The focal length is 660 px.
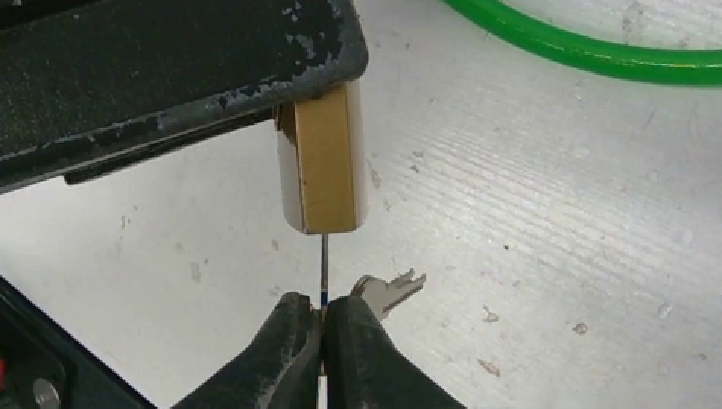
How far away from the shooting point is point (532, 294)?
10.75 inches

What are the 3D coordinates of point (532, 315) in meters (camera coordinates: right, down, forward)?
(0.071, 0.046, 0.274)

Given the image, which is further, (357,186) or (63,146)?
(357,186)

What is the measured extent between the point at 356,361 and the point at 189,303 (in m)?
0.303

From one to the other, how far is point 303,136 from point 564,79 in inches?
6.67

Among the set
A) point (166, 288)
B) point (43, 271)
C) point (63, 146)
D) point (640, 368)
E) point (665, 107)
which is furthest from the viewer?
point (43, 271)

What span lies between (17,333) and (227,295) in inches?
8.28

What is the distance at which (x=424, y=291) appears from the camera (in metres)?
0.299

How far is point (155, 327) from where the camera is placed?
401 mm

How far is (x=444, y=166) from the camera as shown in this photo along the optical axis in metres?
0.281

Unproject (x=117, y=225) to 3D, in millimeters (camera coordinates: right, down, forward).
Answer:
(-150, 13, 400)

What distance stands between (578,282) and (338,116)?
7.24 inches

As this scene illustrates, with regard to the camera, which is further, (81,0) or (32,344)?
(32,344)

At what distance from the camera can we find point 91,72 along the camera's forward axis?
96mm

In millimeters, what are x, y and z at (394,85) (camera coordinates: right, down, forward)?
(14, -51, 286)

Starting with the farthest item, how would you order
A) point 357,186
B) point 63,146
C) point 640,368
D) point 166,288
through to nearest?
1. point 166,288
2. point 640,368
3. point 357,186
4. point 63,146

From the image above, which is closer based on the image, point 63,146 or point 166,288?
point 63,146

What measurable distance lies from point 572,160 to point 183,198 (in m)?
0.212

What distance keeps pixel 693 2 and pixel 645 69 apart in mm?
26

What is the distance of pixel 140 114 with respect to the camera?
0.318 ft

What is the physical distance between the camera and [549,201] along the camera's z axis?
0.858 ft

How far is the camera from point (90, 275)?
1.394ft

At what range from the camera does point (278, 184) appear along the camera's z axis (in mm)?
329
